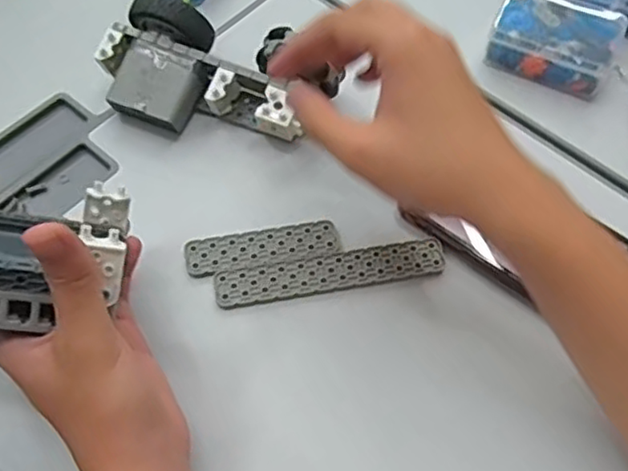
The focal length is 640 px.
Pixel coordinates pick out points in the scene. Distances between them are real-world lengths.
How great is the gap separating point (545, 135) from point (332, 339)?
22.8 cm

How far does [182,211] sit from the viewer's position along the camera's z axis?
17.11 inches

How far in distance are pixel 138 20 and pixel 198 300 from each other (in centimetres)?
21.3

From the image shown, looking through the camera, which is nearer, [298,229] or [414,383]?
[414,383]

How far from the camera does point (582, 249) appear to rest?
0.981 ft

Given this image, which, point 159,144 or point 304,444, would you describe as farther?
point 159,144

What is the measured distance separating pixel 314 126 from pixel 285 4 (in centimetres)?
23.7

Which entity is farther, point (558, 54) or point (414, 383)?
point (558, 54)

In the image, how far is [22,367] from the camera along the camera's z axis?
12.26 inches

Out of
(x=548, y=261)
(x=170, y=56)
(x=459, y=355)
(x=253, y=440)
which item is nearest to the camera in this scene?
(x=548, y=261)

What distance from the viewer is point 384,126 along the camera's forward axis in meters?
0.313

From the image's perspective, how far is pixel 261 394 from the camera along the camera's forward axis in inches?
14.41

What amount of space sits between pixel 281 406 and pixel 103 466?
10.6 centimetres

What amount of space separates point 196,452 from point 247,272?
0.384 feet

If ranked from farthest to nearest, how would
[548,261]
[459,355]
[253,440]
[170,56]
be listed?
[170,56], [459,355], [253,440], [548,261]

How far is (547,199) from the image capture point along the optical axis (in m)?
0.303

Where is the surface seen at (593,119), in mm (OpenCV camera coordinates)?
(217, -90, 489)

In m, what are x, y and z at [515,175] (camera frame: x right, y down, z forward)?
(0.098, -0.029, 0.306)

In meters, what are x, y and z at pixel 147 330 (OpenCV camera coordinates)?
(-0.100, 0.057, 0.383)

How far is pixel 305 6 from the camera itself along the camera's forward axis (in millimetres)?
532

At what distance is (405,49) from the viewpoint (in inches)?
12.17

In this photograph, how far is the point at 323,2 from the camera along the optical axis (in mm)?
537

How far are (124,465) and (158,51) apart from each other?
28.5 centimetres
